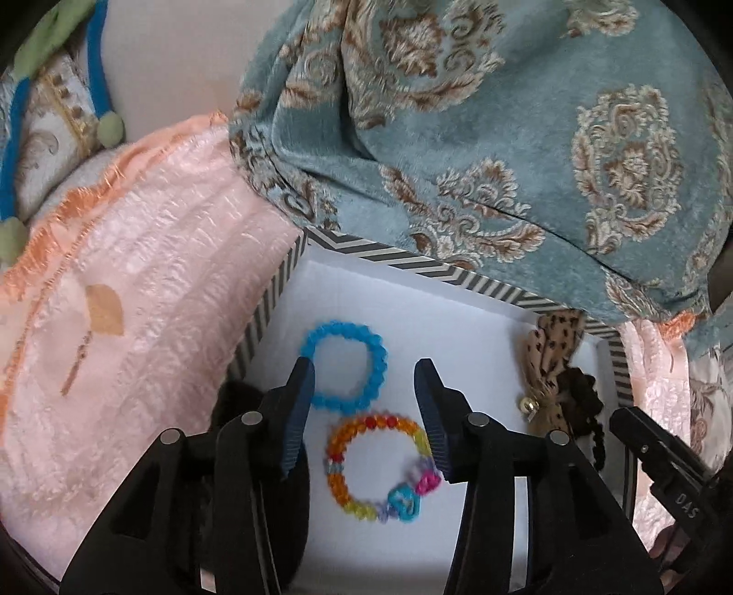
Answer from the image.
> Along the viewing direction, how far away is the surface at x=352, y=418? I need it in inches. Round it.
6 inches
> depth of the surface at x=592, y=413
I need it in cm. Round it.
17 centimeters
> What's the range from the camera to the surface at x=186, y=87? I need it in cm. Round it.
28 centimeters
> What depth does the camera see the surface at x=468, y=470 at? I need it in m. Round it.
0.06 meters
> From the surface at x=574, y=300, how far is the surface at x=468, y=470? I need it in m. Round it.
0.30 meters
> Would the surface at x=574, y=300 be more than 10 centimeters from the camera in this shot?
yes
